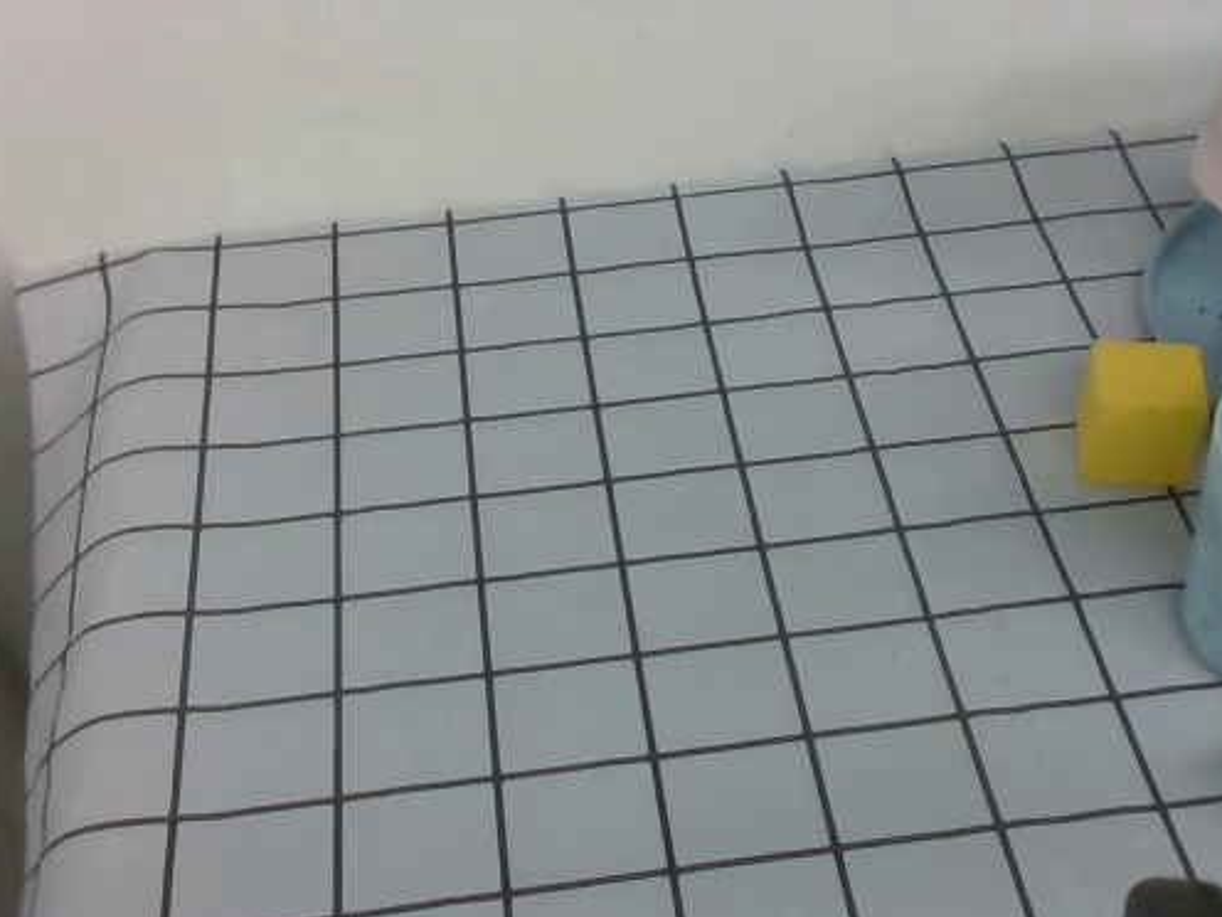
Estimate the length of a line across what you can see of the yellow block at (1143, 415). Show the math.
True size ~ 5.2 cm
Opposite edges: (1143, 343), (1143, 484)
Size in pixels = 484 - 343 = 141 px
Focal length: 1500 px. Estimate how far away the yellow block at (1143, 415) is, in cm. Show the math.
Depth = focal length * true size / size in pixels = 1500 * 5.2 / 141 = 55.3 cm
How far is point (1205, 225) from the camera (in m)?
0.67
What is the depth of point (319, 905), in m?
0.46
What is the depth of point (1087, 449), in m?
0.56
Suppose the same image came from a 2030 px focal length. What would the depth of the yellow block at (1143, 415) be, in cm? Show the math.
Depth = focal length * true size / size in pixels = 2030 * 5.2 / 141 = 74.9 cm
